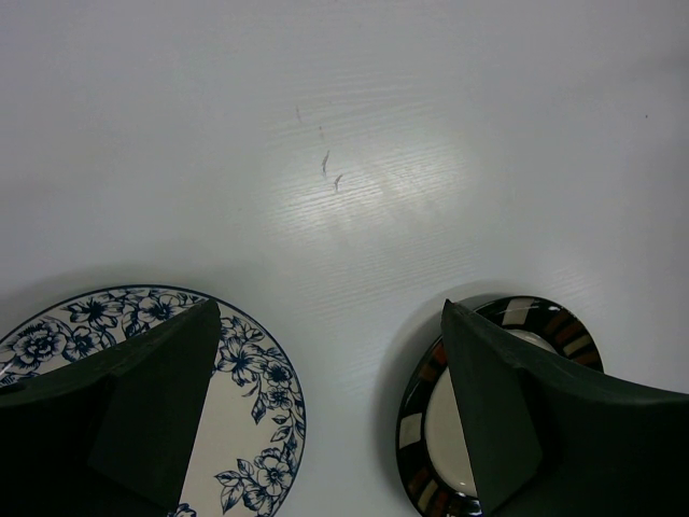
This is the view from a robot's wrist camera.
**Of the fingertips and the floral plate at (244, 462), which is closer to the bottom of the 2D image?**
the floral plate at (244, 462)

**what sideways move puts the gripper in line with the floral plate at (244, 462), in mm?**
left: 71

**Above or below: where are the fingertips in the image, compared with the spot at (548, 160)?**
below

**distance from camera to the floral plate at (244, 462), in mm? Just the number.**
315

